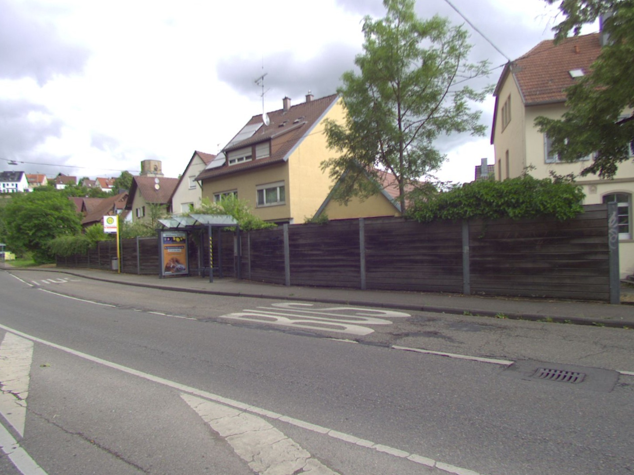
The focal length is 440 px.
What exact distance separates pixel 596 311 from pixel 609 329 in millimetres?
968

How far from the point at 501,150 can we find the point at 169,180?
39.5m

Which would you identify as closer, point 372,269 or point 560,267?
point 560,267

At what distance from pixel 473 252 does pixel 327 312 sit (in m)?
4.04

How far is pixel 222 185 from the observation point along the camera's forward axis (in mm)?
32180

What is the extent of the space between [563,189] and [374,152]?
4.99 meters

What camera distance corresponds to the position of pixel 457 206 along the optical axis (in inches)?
445

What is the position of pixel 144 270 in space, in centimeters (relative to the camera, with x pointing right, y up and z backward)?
(-939, -173, -2342)

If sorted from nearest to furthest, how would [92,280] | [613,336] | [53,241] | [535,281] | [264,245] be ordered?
[613,336] < [535,281] < [264,245] < [92,280] < [53,241]

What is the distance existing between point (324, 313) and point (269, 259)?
6443mm

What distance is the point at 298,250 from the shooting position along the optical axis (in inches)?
578

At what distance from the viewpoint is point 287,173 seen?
1098 inches

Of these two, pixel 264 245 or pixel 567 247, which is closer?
pixel 567 247

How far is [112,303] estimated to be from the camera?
13.7 meters

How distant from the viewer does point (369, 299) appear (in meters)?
11.2

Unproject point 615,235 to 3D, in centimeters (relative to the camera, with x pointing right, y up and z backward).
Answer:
(614, 3, -945)

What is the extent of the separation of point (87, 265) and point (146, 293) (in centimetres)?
2090

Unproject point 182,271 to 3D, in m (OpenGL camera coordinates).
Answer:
(-6.57, -1.61, -20.96)

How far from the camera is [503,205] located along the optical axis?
10544 mm

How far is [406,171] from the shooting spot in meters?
12.5

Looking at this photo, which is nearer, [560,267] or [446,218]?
[560,267]

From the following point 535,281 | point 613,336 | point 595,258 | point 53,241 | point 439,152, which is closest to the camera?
point 613,336

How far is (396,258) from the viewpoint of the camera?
41.0 ft
